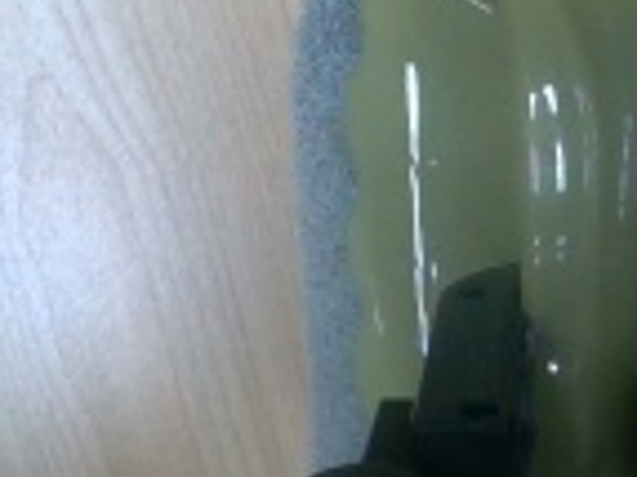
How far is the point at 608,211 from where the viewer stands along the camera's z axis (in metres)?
0.084

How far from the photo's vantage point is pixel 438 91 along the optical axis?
0.312 feet

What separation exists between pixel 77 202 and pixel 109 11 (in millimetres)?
40

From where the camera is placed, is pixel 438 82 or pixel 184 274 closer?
pixel 438 82

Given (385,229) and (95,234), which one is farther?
(95,234)

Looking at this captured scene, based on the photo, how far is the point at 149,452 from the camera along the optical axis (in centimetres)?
22.6

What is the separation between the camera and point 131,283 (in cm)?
22.0

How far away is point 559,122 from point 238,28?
13.5 cm

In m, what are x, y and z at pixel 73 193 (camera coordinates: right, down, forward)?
(-0.049, -0.009, 0.216)

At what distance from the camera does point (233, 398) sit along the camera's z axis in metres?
0.224

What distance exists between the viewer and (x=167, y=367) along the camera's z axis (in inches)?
8.78

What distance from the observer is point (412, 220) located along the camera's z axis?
10.2 cm

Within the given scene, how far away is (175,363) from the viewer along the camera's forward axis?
0.223m

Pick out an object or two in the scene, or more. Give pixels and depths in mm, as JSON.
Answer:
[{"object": "green scrubber", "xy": [612, 153], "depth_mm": 83}]

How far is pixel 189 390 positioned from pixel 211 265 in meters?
0.029

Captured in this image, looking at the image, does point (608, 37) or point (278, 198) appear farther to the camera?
point (278, 198)

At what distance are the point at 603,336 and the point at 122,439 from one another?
0.525 ft

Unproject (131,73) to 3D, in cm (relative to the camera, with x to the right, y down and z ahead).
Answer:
(-3.7, -3.3, 21.2)
